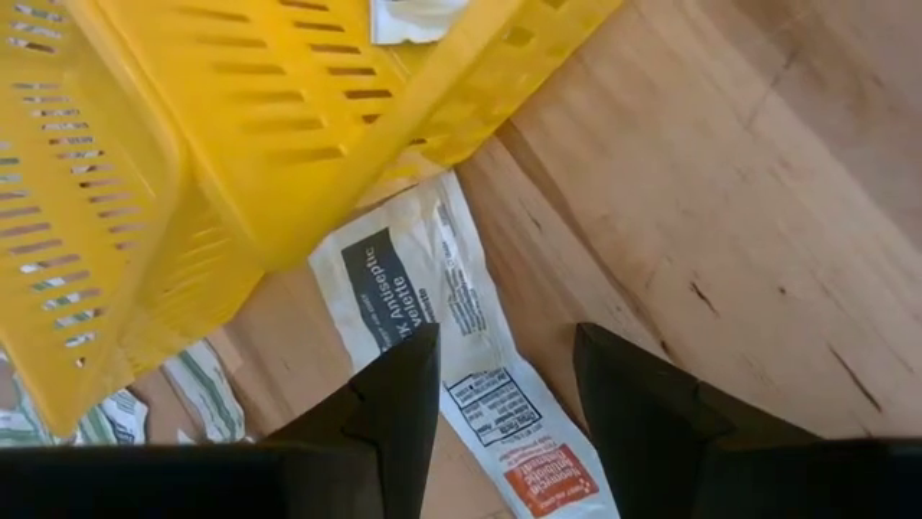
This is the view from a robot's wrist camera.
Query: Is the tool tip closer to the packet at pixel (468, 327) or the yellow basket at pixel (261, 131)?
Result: It's the packet.
